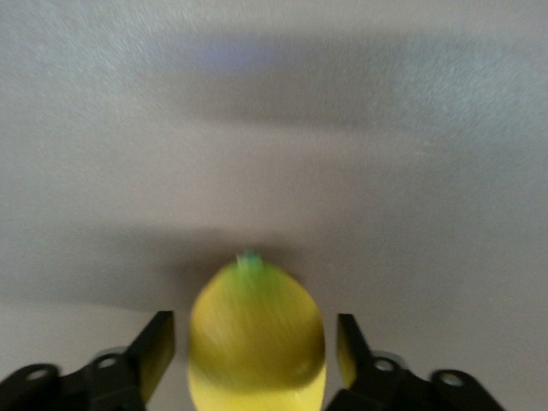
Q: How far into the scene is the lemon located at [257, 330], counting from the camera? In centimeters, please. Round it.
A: 12 cm
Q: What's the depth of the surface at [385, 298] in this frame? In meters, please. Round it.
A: 0.18 m
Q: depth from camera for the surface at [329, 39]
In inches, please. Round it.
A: 5 in
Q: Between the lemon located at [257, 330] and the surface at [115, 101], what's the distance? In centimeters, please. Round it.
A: 10 cm
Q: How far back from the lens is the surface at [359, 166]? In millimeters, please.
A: 149 mm
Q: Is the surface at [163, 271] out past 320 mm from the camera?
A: nope
